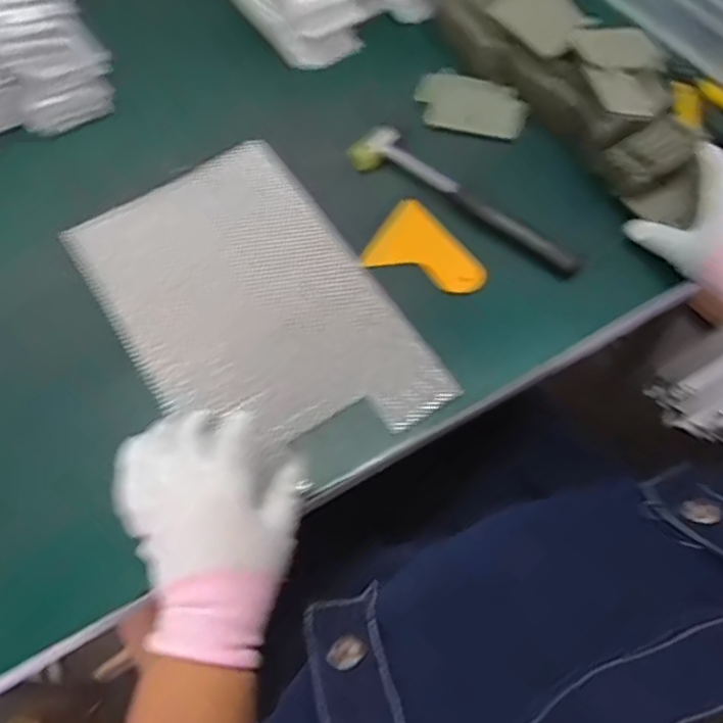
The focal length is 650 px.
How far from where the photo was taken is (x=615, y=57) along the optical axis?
0.60 m

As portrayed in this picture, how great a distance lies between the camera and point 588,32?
613 mm

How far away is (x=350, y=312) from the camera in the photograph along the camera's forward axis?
0.55 meters

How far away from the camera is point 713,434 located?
657mm

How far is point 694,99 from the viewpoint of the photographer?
0.64 metres

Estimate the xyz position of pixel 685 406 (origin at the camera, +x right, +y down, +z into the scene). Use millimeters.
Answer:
(327, 46, 660)

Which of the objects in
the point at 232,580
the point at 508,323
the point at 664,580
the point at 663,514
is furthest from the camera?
the point at 508,323

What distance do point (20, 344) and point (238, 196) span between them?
0.22 m

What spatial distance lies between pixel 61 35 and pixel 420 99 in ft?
1.13

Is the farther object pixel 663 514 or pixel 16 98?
pixel 16 98

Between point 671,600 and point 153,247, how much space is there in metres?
0.48

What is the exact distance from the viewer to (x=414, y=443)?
1.643 feet

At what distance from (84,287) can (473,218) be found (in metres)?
0.35

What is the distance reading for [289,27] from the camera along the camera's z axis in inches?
27.15

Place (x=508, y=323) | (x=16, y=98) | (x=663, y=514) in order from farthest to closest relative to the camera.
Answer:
(x=16, y=98) > (x=508, y=323) > (x=663, y=514)

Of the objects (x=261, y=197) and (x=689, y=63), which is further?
(x=689, y=63)

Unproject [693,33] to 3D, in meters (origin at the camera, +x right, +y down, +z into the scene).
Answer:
(0.334, -0.330, 0.657)

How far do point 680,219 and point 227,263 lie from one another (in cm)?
38.8

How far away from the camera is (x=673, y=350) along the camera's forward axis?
683 mm

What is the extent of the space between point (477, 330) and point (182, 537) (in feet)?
0.98

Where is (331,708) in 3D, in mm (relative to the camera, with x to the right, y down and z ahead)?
(-11, 127, 239)

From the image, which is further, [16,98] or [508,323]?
[16,98]

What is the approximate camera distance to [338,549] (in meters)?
0.59
